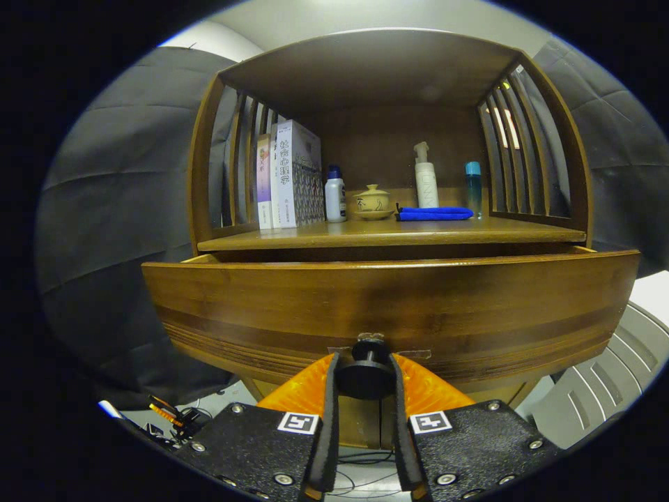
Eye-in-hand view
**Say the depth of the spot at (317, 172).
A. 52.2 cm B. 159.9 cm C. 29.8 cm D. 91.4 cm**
A. 52.2 cm

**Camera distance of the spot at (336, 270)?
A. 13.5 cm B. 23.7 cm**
A. 13.5 cm

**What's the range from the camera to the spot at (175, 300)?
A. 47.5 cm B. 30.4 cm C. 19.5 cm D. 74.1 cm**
C. 19.5 cm

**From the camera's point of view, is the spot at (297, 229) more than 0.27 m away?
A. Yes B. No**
A. Yes

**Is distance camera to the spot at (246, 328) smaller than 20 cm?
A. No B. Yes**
B. Yes

